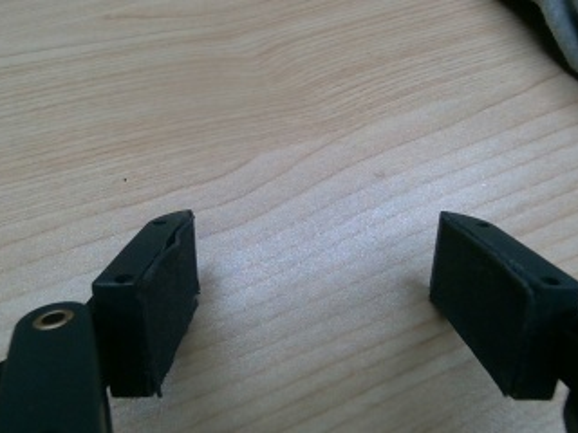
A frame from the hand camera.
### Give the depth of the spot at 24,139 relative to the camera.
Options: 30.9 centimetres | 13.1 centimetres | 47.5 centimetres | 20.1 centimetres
13.1 centimetres

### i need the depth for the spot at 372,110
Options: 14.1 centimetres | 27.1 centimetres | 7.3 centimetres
14.1 centimetres

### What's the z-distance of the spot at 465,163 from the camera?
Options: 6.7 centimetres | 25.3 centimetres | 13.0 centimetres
13.0 centimetres

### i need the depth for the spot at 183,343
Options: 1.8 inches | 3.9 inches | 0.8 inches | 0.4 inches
3.9 inches

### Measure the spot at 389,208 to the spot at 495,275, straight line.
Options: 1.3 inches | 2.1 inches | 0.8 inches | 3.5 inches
2.1 inches

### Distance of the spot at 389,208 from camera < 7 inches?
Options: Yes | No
Yes

